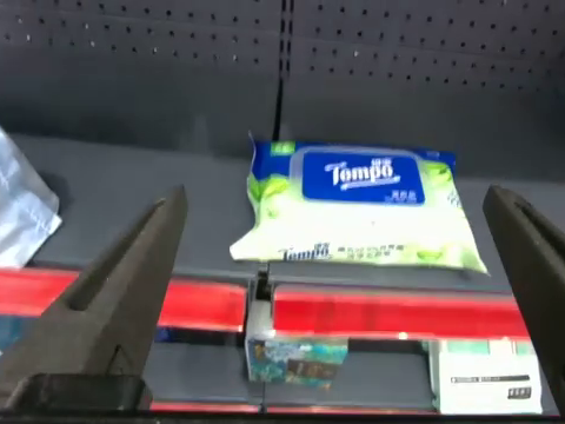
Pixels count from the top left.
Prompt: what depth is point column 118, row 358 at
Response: approximately 0.079 m

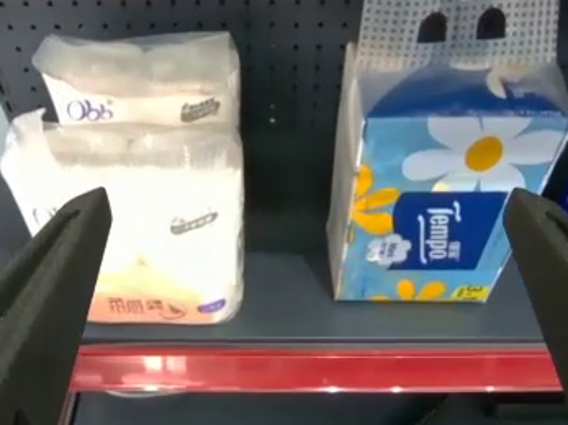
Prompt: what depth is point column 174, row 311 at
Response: approximately 0.442 m

